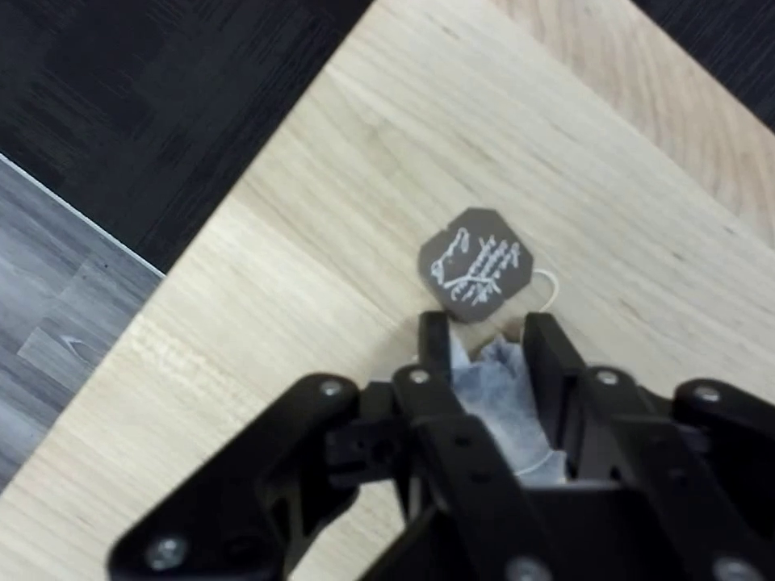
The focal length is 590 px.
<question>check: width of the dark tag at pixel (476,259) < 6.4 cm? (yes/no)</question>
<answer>Yes.</answer>
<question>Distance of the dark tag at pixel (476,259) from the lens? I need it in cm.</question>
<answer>Roughly 16.6 cm.</answer>
